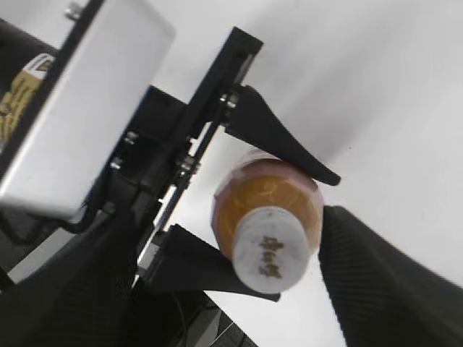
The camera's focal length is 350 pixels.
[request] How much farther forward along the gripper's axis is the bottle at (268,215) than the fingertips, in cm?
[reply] 2 cm.
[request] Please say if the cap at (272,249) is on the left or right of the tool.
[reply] Right.
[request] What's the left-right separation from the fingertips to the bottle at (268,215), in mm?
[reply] Right by 15 mm.
